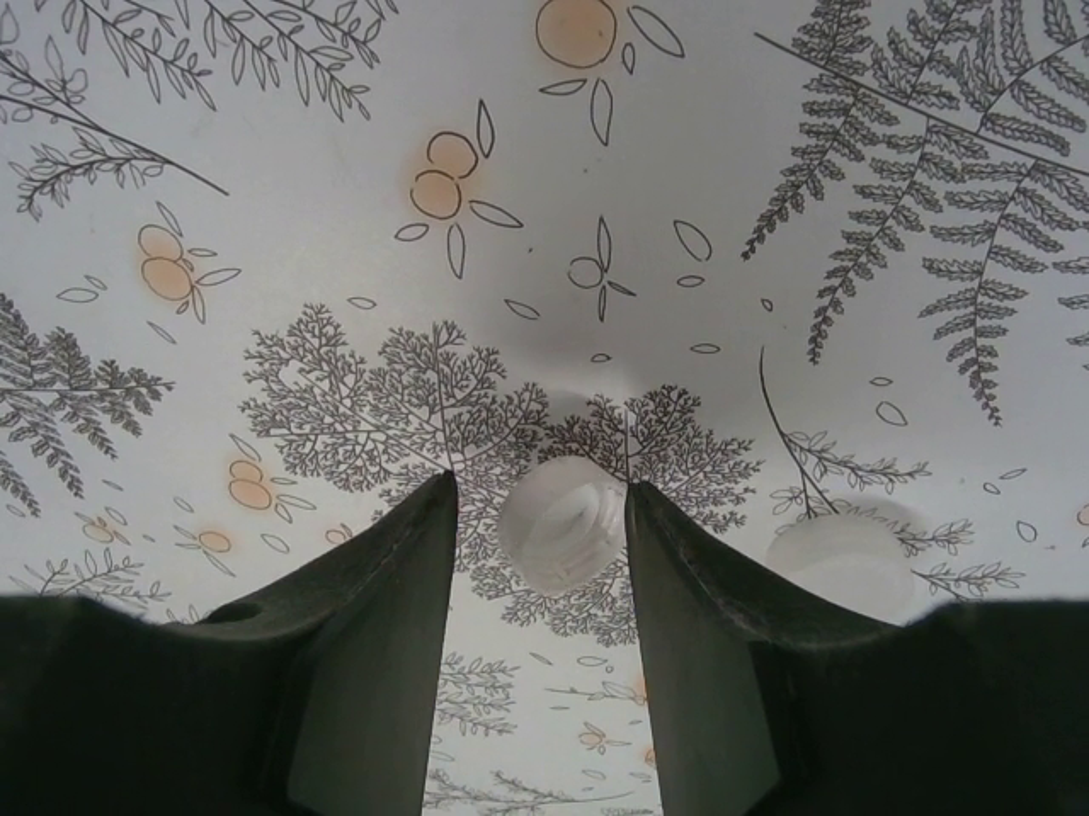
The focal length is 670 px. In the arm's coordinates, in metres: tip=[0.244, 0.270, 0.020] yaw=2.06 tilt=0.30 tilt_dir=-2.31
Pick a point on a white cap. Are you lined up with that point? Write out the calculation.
White cap: pixel (562, 521)
Spot straight below the gripper: (540, 491)
Gap right in the image ≈ 0.006 m
Gap up in the image ≈ 0.000 m
Image right, in the arm's axes = (cos(yaw), sin(yaw)) = (cos(2.06), sin(2.06)) = (-0.470, 0.883)
Image up, in the arm's axes = (-sin(yaw), cos(yaw)) = (-0.883, -0.470)
Move = gap right × image right + gap up × image up = 0.006 × (-0.470, 0.883) + 0.000 × (-0.883, -0.470) = (-0.003, 0.005) m
New position = tip + move = (0.244, 0.270) + (-0.003, 0.005) = (0.241, 0.275) m
Distance to move = √((-0.003)² + 0.005²) = 0.006 m
Lined up (within 0.02 m)? 0.006 < 0.02, so yes
